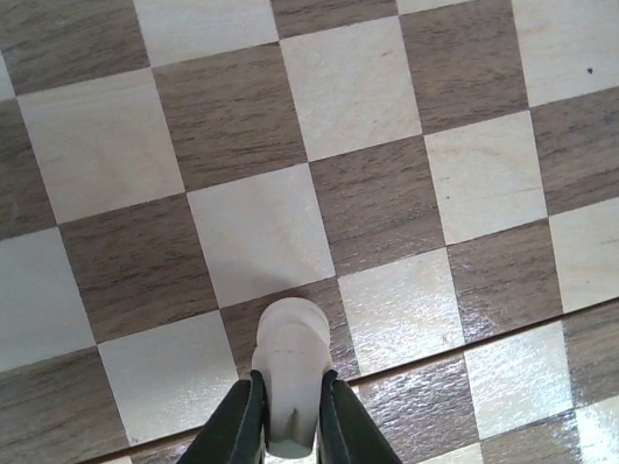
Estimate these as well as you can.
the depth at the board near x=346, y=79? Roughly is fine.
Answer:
11 cm
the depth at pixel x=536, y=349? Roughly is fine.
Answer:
13 cm
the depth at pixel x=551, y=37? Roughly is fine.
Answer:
12 cm
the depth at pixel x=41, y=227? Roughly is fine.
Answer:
10 cm
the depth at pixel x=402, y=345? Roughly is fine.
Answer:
12 cm
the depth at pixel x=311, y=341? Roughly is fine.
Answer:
10 cm
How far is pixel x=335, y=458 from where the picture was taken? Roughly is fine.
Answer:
6 cm
